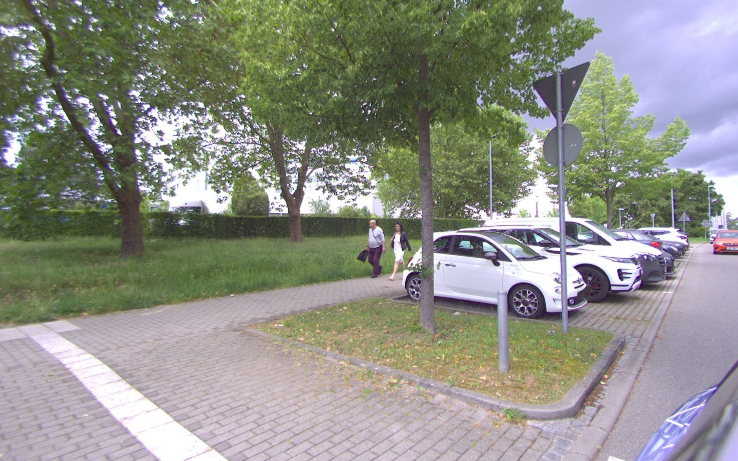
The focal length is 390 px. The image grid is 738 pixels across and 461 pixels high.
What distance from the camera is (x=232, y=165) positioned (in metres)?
22.8

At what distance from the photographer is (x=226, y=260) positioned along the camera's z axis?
1176 centimetres

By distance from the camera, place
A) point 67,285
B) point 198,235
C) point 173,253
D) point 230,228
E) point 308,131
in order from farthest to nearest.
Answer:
point 230,228, point 198,235, point 173,253, point 67,285, point 308,131

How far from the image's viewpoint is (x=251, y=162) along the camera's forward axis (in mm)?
26431

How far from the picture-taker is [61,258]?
1189 centimetres

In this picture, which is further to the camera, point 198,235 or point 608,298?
point 198,235

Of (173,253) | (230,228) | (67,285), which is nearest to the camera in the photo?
(67,285)

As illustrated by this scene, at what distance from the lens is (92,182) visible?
1126 cm

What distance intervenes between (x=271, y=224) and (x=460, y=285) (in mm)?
20203

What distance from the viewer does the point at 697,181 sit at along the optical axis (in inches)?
2400

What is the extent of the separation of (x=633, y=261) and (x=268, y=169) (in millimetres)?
24481

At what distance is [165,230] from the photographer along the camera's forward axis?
64.8ft

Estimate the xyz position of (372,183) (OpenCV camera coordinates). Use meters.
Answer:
(0.25, -3.21, 27.38)

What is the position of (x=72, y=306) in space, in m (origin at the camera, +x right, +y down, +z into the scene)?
(-5.20, 1.28, 6.79)

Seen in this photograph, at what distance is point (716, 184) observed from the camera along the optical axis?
61938 mm

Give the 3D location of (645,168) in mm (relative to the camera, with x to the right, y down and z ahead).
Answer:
(11608, -2499, 16440)

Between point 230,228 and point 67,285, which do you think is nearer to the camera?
point 67,285

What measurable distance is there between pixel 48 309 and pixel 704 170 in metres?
78.1

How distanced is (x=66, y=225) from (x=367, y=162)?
53.1 ft

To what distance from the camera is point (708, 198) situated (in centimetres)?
6062

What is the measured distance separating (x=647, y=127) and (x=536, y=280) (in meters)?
12.9

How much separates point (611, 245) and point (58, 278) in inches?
475

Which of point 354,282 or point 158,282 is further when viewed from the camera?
point 354,282
